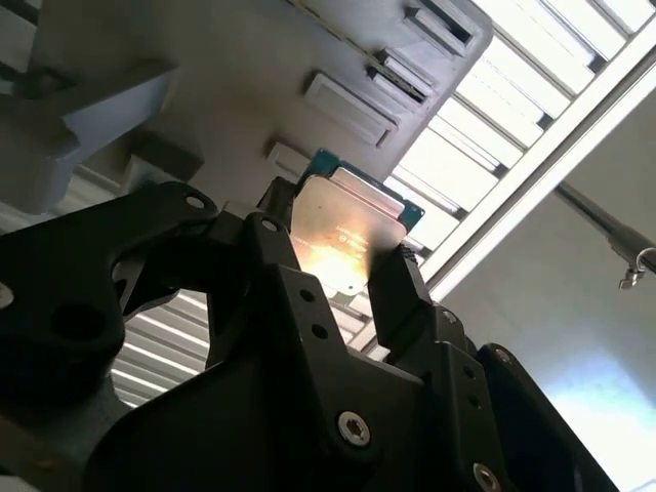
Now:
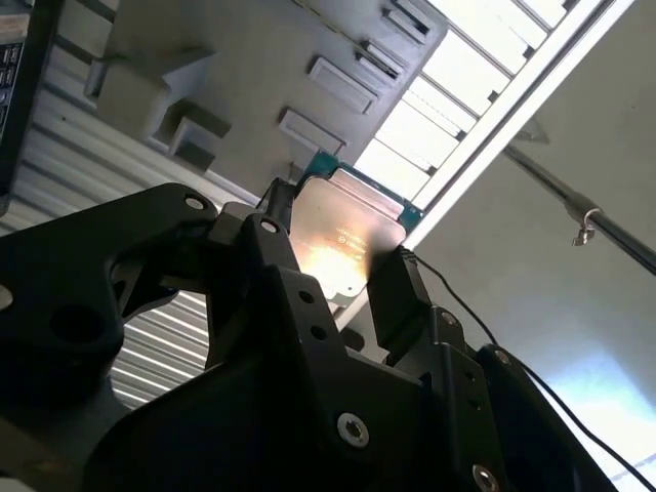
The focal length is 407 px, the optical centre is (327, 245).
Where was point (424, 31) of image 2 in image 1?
[464, 38]
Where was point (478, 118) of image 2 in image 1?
[524, 150]
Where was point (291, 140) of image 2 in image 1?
hidden
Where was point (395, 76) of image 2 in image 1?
[421, 99]
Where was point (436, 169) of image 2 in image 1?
[467, 212]
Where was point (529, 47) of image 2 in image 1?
[599, 58]
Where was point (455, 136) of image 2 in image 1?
[493, 172]
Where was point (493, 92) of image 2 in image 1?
[546, 116]
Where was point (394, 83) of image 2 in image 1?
[419, 108]
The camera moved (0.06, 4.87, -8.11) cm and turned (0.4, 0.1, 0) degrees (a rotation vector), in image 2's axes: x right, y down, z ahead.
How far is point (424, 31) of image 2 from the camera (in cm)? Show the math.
Same point in image 1: (464, 38)
Lens distortion: small
Corrected for the turn = (464, 38) rotated by (-0.4, -0.1, 0) degrees = (463, 42)
Shift in x = 463 - 424 = 39 px
Pixels from centre = 463 - 327 = 136 px
Depth = (focal length · move right - pixels from centre · move ahead) / shift = (407 · 0.06 - 136 · (-8.11)) / 39 = (24.42 - (-1102.96)) / 39 = 1127.38 / 39 = 28.9 cm
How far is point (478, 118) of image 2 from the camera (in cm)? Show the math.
Same point in image 1: (524, 150)
Lens distortion: small
Corrected for the turn = (524, 150) rotated by (-0.4, -0.1, 0) degrees = (523, 153)
Shift in x = 523 - 478 = 45 px
Pixels from centre = 523 - 327 = 196 px
Depth = (focal length · move right - pixels from centre · move ahead) / shift = (407 · 0.06 - 196 · (-8.11)) / 45 = (24.42 - (-1589.56)) / 45 = 1613.98 / 45 = 35.9 cm
